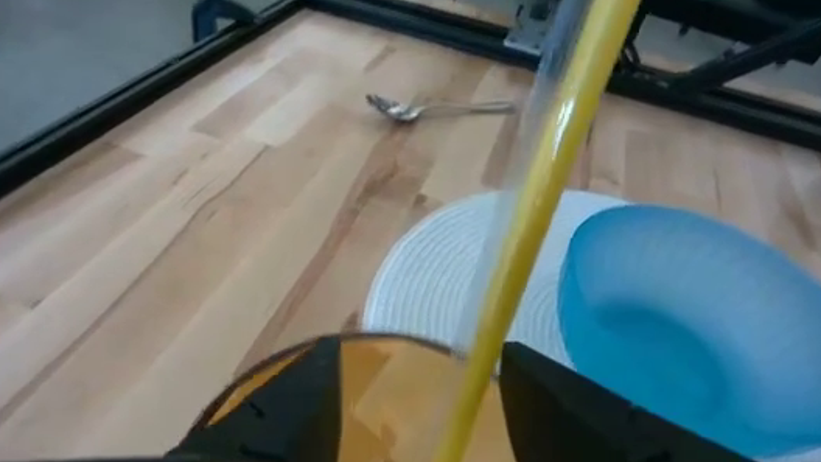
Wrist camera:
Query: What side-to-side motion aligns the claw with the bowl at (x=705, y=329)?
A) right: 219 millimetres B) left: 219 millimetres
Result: A
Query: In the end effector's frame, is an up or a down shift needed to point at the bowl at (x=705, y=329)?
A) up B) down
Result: B
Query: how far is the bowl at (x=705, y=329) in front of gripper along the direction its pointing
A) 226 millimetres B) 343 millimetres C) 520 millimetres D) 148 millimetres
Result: A
